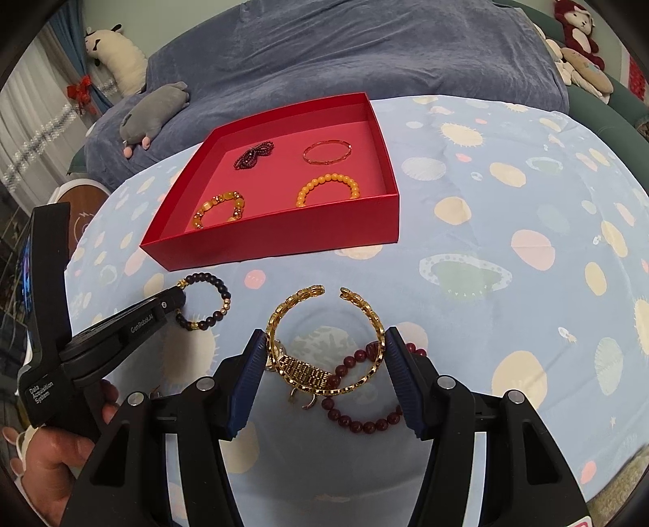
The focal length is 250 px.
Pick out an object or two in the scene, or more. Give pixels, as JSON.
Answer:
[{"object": "chain bracelet", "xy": [324, 337]}]

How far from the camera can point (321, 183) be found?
251 mm

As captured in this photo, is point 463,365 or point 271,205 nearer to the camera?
point 463,365

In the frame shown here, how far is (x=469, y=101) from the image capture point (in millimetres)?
323

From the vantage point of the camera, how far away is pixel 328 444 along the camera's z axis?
127 millimetres

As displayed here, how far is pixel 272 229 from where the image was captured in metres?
0.182

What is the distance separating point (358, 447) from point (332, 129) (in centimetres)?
36.6

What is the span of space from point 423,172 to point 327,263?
144 millimetres

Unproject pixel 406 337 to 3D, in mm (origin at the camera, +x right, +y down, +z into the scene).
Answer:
(52, 42, 153)

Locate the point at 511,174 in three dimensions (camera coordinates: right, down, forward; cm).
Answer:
(20.8, -11.1, 20.9)

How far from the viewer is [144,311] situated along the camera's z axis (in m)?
0.129

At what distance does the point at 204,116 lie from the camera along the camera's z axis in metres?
0.747

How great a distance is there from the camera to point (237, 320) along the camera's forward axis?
189 mm

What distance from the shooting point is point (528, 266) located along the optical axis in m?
0.154

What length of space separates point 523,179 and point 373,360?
25.3cm

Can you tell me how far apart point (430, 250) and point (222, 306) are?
6.88 inches

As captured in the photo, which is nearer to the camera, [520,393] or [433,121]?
[520,393]

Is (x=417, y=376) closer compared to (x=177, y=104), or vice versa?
(x=417, y=376)
